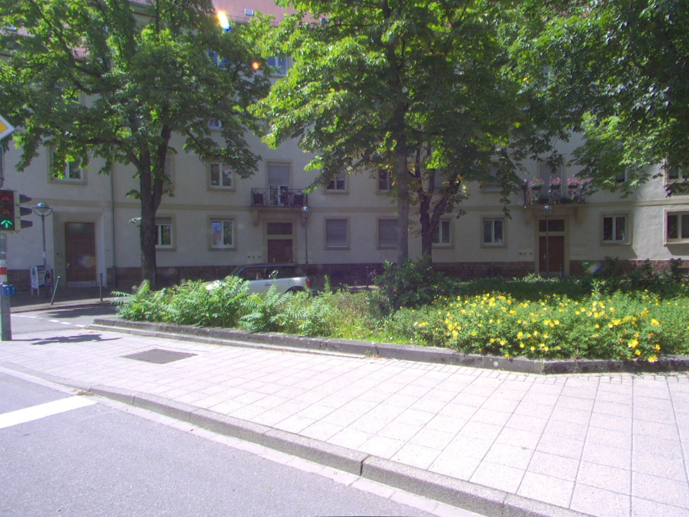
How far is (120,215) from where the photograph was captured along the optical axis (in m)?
21.2

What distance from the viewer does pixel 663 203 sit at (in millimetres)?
21448

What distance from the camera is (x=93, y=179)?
20.7 meters

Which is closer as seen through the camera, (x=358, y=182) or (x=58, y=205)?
(x=58, y=205)

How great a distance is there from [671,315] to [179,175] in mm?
21675

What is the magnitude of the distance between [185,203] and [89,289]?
5.87 metres

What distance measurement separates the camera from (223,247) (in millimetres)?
22987

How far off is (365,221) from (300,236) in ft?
12.4

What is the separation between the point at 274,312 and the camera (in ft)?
25.5

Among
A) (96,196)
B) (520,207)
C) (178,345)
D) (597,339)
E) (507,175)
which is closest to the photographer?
(597,339)

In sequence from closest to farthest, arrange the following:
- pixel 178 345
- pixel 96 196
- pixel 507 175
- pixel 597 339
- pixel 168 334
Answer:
pixel 597 339 → pixel 178 345 → pixel 168 334 → pixel 507 175 → pixel 96 196

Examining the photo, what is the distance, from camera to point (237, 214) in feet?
75.5

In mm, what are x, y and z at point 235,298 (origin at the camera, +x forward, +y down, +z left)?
(8802, 789, 2230)

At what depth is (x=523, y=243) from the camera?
77.1 feet

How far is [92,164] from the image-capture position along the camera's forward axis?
2071 centimetres

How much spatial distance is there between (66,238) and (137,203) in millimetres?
3501

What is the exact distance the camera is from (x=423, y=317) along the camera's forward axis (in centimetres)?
617

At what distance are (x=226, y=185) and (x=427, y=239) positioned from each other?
11.1 m

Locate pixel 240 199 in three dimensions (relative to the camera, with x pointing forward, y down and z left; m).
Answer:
(23.05, -3.06, 5.57)

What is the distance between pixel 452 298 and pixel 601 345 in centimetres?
221

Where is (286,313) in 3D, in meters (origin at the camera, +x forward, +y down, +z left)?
(7.50, 0.94, 1.02)

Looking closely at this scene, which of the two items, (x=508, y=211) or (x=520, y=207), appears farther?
(x=520, y=207)

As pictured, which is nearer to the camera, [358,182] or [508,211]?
[508,211]
